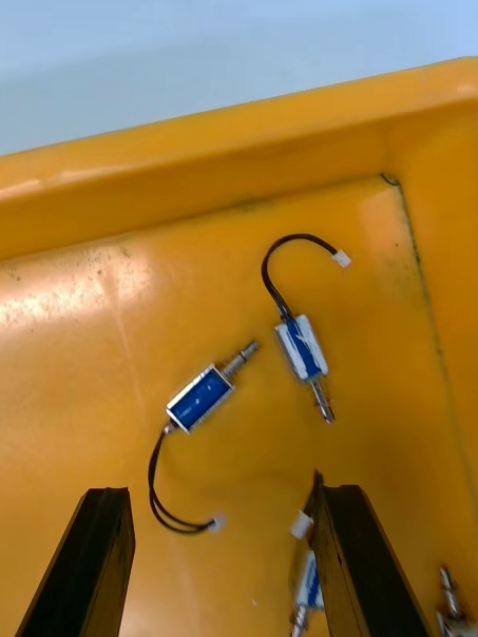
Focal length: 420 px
Euclidean the spot at (38,459)–the spot at (126,3) (centimetres): 22.9
est. distance the spot at (158,8) to the spot at (396,5) (centimetres): 12.4
the spot at (396,5) depth estimate (centimetres): 21.3
3D distance between the spot at (31,47) and the spot at (133,306) (centimetres): 13.8
the spot at (133,306) depth (centimetres): 19.9
